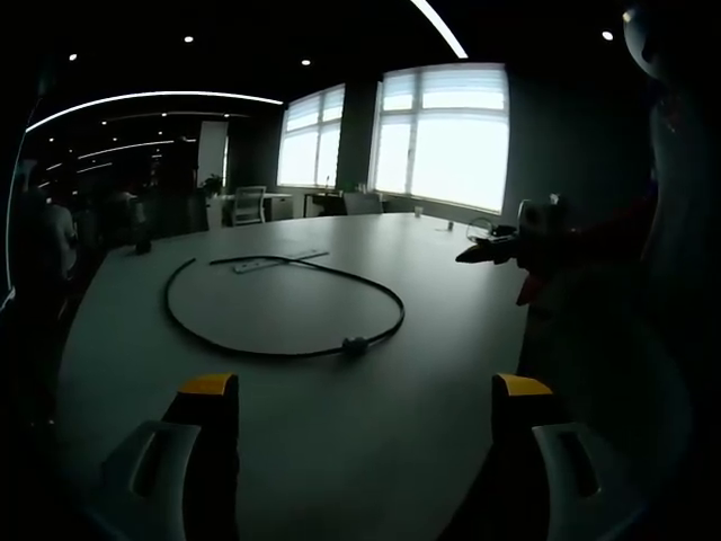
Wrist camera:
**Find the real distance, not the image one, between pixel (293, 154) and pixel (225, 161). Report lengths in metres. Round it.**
approx. 2.4 m

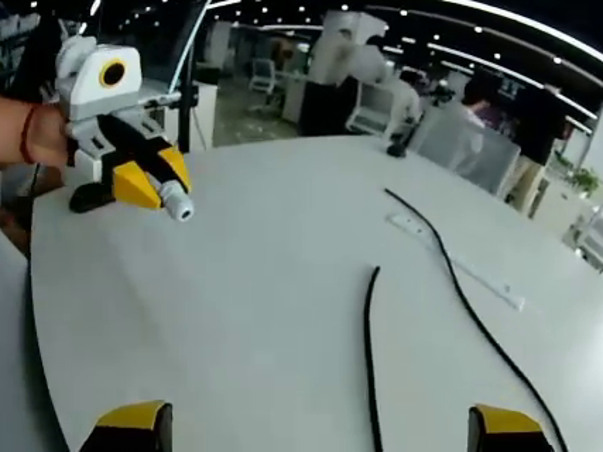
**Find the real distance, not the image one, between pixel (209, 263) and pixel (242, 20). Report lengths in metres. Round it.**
approx. 6.1 m

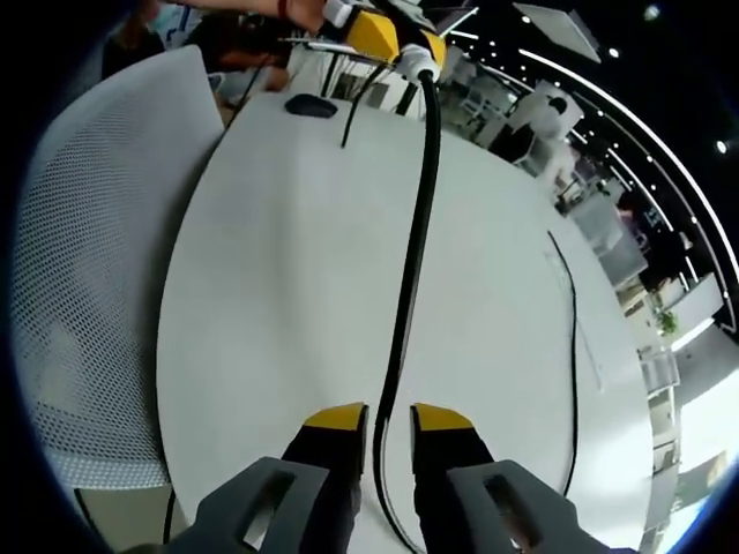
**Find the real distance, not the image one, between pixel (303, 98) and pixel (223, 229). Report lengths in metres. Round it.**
approx. 0.3 m

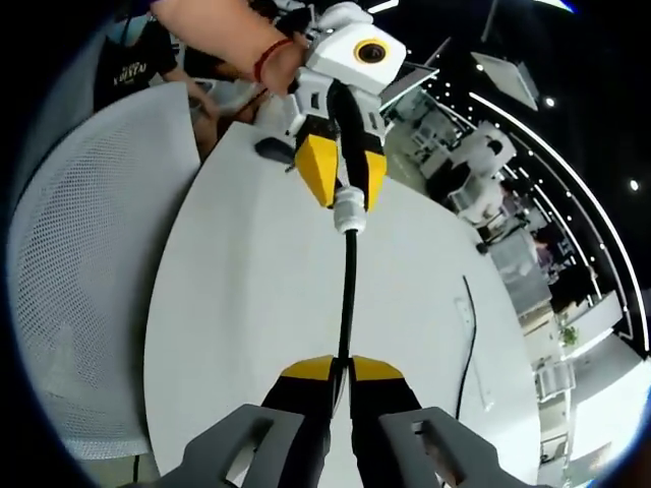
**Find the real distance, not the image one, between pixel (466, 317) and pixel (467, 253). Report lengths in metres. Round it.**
approx. 0.3 m

